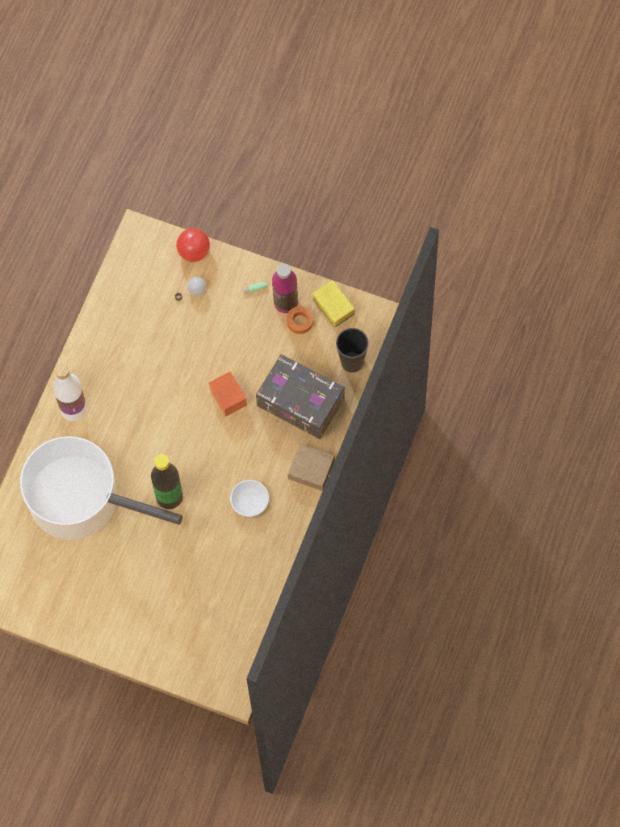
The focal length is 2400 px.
**Question:** Find the distance between the sponge at (x=333, y=304) and the camera. Roughly is fine. Tell me briefly.
**Answer:** 18 ft from the camera.

**Question:** Find the distance between the bowl at (x=249, y=497) and the camera. Roughly is fine. Tell me briefly.
**Answer:** 17 ft from the camera.

**Question:** Find the distance between the block at (x=228, y=393) and the camera. Roughly is fine. Tell me briefly.
**Answer:** 17 ft from the camera.

